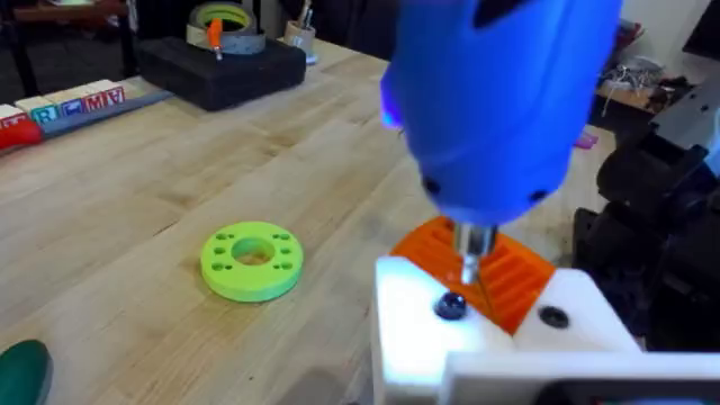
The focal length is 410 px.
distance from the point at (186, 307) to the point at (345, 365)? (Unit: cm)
13.6 cm
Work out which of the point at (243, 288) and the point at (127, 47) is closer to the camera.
the point at (243, 288)
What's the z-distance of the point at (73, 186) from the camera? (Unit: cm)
42.6 cm
